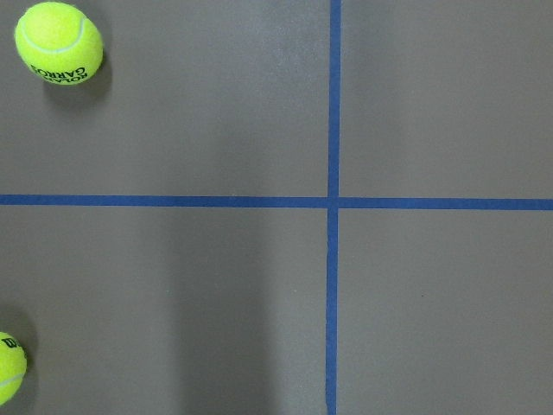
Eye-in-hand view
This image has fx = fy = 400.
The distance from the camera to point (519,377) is 361 millimetres.
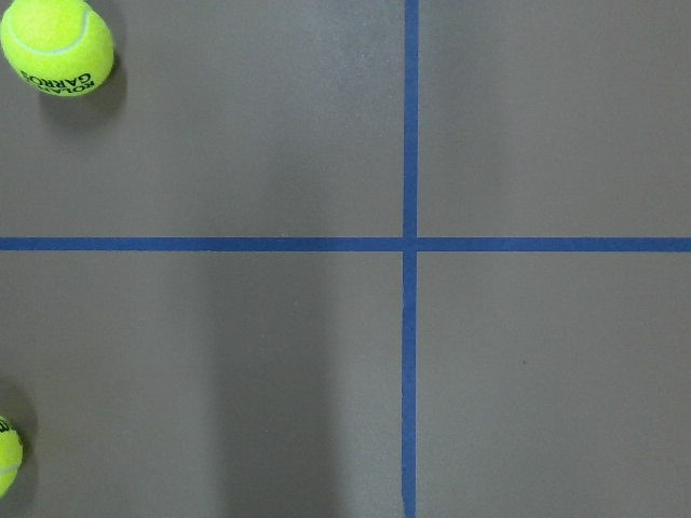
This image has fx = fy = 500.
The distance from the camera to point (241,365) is 371 millimetres.
